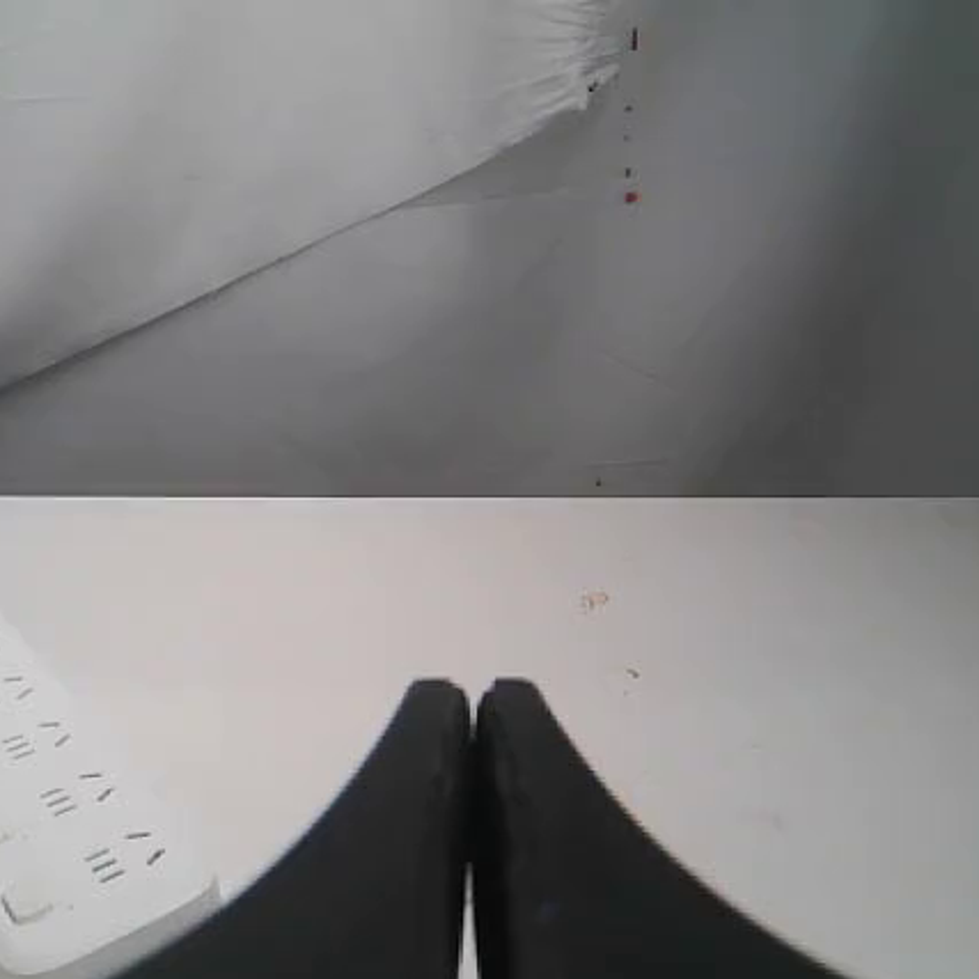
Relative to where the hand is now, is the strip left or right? left
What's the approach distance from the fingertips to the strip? around 25 centimeters
